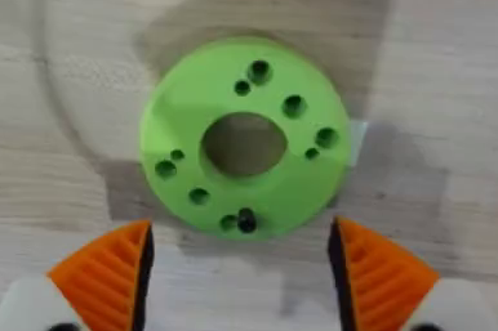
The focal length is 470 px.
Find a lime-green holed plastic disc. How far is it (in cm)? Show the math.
Pixel: (243, 76)
Opposite edges: (154, 94), (339, 186)
Apparent span = √((339 − 154)² + (186 − 94)²) = 207 px
True span ≈ 8.7 cm
Depth = focal length × true span / apparent span = 470 × 8.7 / 207 = 19.8 cm
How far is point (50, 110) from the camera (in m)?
0.21
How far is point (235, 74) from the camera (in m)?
0.18
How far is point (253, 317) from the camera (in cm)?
27.2
